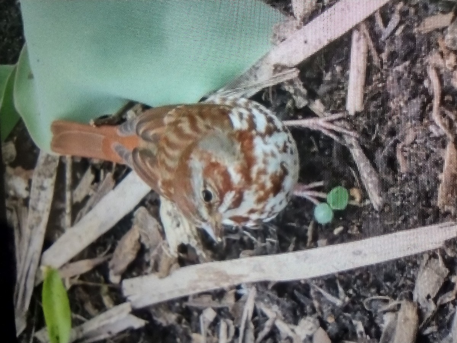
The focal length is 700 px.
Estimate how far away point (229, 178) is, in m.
0.378
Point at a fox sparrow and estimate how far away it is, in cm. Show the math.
Pixel: (198, 157)
Edges: (52, 130), (297, 175)
Size in the image = sqrt((297 - 52)**2 + (175 - 130)**2) = 249 px
Real size ~ 13.6 cm
Depth = focal length * real size / size in the image = 700 * 13.6 / 249 = 38.2 cm
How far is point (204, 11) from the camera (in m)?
0.385
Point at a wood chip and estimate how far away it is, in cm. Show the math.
Pixel: (34, 232)
Edges: (18, 334), (47, 154)
Size in the image = sqrt((47 - 18)**2 + (334 - 154)**2) = 182 px
Real size ~ 11.2 cm
Depth = focal length * real size / size in the image = 700 * 11.2 / 182 = 43.1 cm
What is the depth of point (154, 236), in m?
0.410
